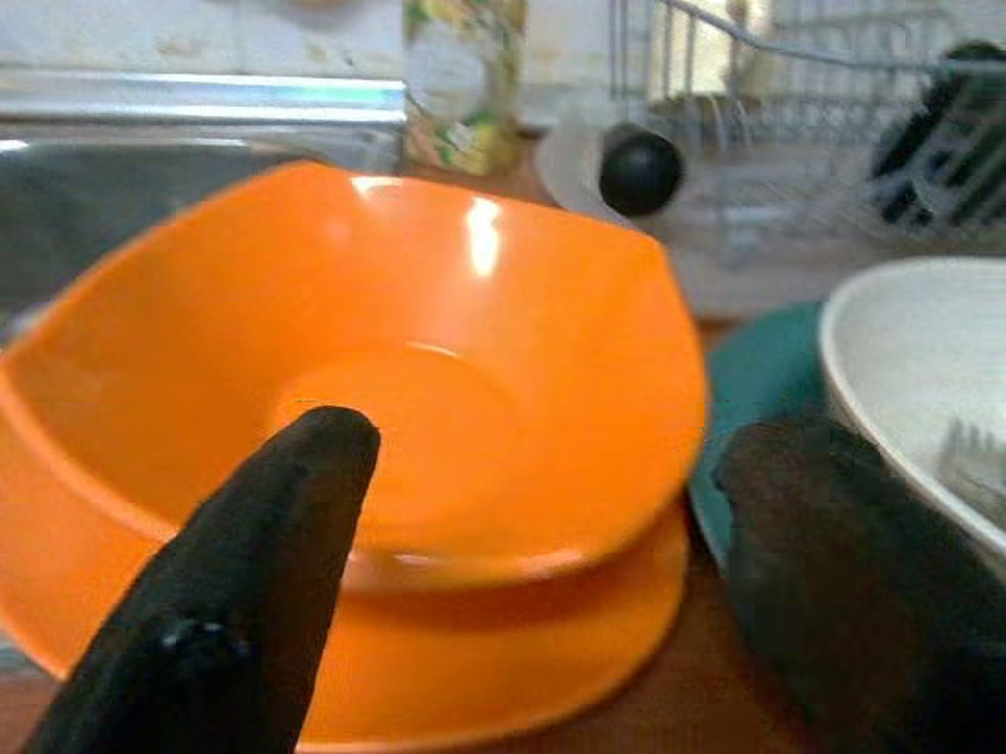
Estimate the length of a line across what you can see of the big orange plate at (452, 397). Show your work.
True size: about 18.0 cm
Edge pixels: (50, 310), (695, 451)
Size in pixels = sqrt((695 - 50)^2 + (451 - 310)^2) = 660 px
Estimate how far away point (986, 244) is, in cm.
36.1
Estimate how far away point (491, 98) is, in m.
0.416
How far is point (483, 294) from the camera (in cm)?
25.8
